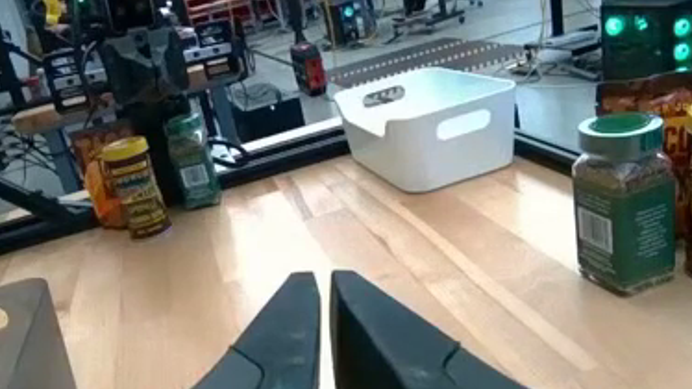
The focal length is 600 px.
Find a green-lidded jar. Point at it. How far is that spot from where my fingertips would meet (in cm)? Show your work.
Where the fingertips would meet: at (317, 299), depth: about 10.9 cm
Green-lidded jar: at (624, 180), depth: about 35.1 cm
Ahead = object depth - fingertip depth = 35.1 - 10.9 = 24.2 cm
Right of the fingertips: about 20.5 cm
Down from the fingertips: about -2.8 cm
Distance = sqrt(ahead^2 + right^2 + down^2) = sqrt(24.2^2 + 20.5^2 + (-2.8)^2) = 31.8 cm
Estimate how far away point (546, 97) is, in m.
3.665
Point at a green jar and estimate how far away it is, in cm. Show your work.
Position in the image: (193, 163)
Edge pixels: (180, 117), (204, 205)
Apparent size = sqrt((204 - 180)^2 + (205 - 117)^2) = 91 px
True size: about 10.3 cm
Distance = focal length * true size / apparent size = 600 * 10.3 / 91 = 67.9 cm
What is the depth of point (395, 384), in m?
0.071
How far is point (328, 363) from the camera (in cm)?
38.7
